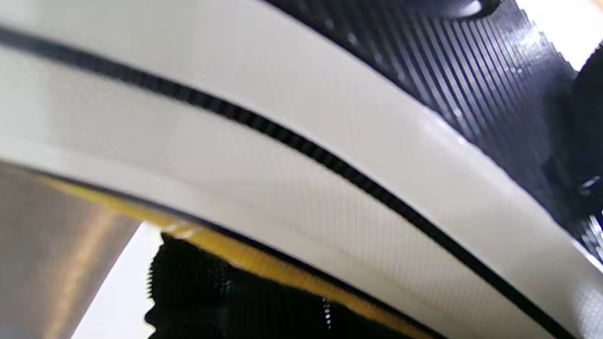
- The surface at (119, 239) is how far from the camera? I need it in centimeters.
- 41 cm.
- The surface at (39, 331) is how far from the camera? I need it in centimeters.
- 37 cm.
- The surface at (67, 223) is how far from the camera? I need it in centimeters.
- 40 cm.
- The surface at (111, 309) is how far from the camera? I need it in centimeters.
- 40 cm.
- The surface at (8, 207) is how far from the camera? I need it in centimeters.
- 38 cm.
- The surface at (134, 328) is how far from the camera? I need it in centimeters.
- 40 cm.
